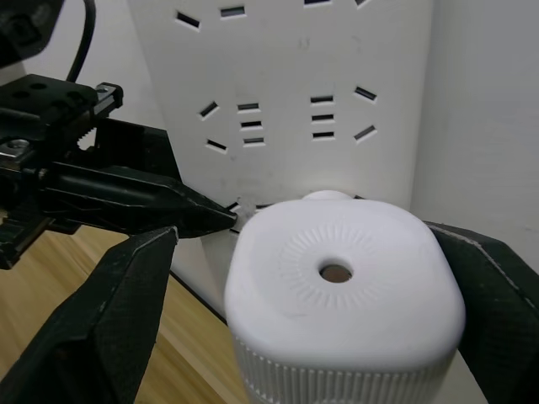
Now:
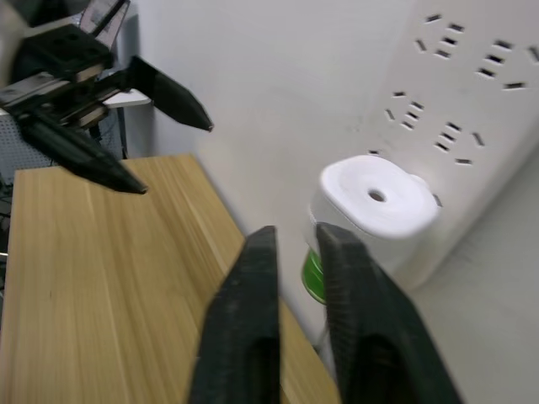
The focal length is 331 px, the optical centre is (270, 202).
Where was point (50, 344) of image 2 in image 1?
out of view
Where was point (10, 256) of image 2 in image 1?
out of view
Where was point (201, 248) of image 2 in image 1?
hidden
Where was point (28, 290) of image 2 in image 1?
out of view
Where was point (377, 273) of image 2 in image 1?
on the gripper
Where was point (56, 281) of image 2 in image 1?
out of view
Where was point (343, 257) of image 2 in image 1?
on the gripper
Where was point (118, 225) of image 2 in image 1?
out of view
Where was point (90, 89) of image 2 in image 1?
moved
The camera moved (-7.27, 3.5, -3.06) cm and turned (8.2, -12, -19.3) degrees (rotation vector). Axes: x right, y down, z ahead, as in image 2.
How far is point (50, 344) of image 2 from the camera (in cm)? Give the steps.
Same point in image 1: out of view, so can't triangulate
Depth ≈ 33.4 cm
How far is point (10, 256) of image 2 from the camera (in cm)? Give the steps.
Same point in image 1: out of view, so can't triangulate
Depth ≈ 41.6 cm
